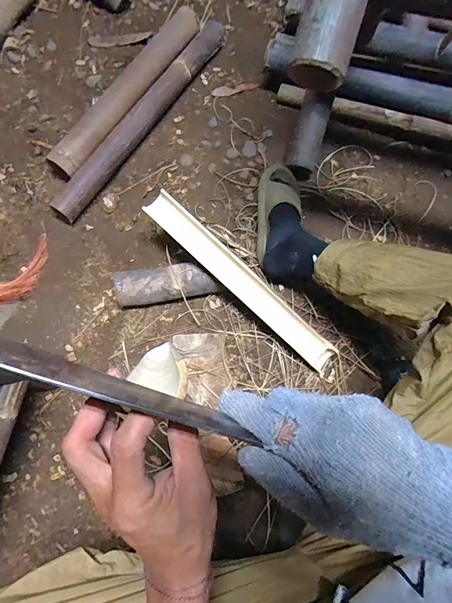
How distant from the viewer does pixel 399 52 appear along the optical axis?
775mm

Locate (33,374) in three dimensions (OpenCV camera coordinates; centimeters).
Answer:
(-10.3, 3.9, 18.1)

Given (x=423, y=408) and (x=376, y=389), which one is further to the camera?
(x=376, y=389)

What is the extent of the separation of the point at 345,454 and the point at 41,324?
0.714 meters

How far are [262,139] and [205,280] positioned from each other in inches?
16.96

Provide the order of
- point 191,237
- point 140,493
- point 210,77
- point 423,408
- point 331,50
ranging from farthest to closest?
point 210,77 → point 191,237 → point 423,408 → point 331,50 → point 140,493

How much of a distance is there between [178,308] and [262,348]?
20.2cm

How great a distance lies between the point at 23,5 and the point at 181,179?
0.727 m

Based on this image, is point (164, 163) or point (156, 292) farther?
point (164, 163)

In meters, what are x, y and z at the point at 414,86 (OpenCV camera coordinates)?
(0.459, -0.521, 0.824)

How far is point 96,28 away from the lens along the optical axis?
0.968m

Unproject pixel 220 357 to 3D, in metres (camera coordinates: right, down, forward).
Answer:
(-0.011, 0.111, 0.669)

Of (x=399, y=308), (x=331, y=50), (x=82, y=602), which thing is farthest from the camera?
(x=399, y=308)

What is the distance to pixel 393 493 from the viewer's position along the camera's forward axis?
7.64 inches

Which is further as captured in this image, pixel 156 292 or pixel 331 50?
pixel 156 292

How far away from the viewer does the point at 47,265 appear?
789 mm

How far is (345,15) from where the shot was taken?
14.60 inches

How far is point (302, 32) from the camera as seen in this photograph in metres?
0.387

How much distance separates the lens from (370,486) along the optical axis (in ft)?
0.633

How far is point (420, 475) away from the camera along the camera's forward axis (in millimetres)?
201

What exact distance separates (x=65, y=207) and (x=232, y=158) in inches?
16.59

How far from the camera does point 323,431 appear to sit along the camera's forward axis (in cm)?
20.5

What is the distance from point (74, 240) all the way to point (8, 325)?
238 mm
